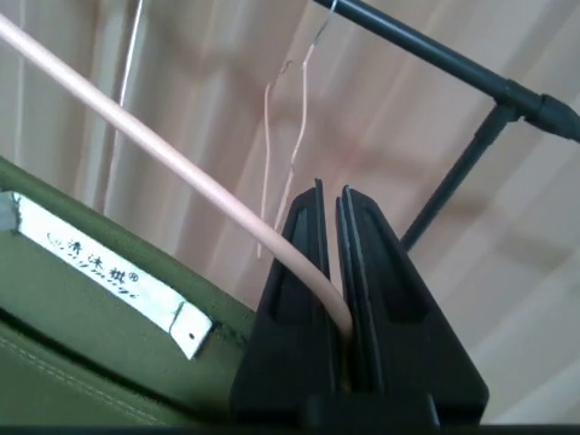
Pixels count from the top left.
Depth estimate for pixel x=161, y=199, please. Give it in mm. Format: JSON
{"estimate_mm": 920}
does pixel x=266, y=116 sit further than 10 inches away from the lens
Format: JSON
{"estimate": true}
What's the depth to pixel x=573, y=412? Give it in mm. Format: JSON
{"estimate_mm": 941}
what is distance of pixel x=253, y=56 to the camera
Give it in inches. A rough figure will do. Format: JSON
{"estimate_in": 27}
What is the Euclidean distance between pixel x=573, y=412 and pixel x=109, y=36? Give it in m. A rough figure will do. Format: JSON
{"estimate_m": 1.34}
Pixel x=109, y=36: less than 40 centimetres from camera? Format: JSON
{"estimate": false}
